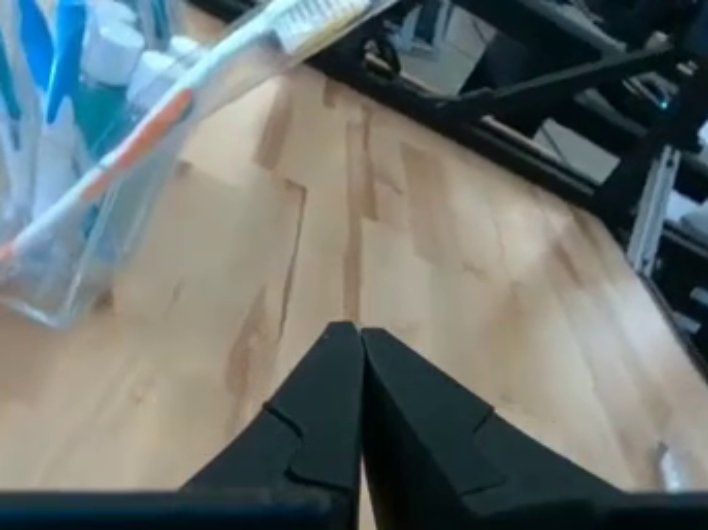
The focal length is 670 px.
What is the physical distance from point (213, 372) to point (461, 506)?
0.204 metres

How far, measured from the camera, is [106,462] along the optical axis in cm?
20.7

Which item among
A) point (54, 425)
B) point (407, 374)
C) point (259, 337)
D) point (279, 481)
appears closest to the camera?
point (279, 481)

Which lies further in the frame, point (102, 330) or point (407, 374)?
point (102, 330)

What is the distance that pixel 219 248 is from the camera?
30.0cm

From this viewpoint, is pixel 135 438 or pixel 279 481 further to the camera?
pixel 135 438

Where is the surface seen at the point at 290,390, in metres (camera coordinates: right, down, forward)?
(-0.008, 0.015, 0.081)

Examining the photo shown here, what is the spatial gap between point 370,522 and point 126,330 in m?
0.113

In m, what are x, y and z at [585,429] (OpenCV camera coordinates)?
(0.118, 0.085, 0.359)

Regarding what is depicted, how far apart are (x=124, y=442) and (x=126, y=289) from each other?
0.065m

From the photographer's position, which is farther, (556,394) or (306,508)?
(556,394)

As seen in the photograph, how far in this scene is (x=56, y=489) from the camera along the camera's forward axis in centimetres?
19.3

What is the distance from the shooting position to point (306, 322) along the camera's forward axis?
300mm

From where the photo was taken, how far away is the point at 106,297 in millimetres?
248

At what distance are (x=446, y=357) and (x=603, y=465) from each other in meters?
0.095

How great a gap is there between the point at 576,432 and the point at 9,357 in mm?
273

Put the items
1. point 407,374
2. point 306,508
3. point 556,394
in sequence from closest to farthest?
point 306,508 < point 407,374 < point 556,394

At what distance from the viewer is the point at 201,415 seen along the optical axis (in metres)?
0.238

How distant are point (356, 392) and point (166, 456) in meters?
0.159

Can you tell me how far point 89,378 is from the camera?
222 millimetres

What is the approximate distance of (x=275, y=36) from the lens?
0.635 ft

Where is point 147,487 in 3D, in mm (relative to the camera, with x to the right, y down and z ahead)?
(-67, 72, 214)

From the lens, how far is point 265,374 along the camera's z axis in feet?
0.875
